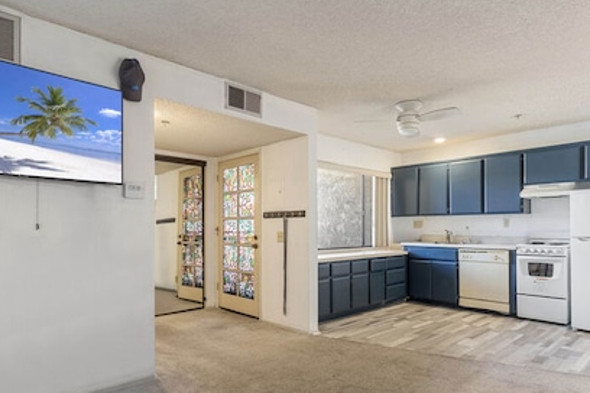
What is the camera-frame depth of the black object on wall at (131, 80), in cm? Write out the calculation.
Edge pixels: (131, 58), (131, 102)
Real size parallel to the image plane ~ 32.9 cm
Apparent size = 102 - 58 = 44 px
Focal length ~ 400 px
Depth = focal length * real size / apparent size = 400 * 32.9 / 44 = 299.1 cm
